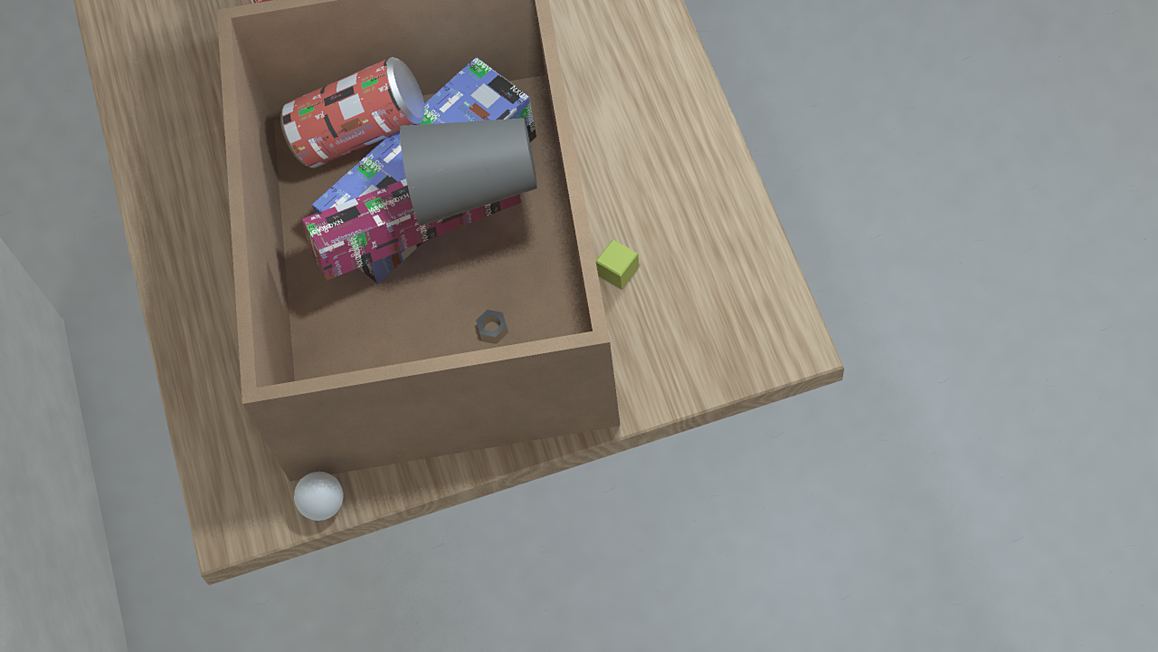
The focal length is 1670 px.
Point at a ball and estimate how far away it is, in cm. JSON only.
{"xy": [318, 495], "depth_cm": 144.6}
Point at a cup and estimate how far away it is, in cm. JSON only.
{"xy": [465, 165], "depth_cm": 141.4}
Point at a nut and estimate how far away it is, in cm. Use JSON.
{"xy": [488, 319], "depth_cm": 154.7}
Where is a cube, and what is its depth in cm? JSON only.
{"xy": [617, 263], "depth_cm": 154.2}
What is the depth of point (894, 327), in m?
2.549
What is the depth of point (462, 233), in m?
1.598
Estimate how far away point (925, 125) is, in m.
2.706
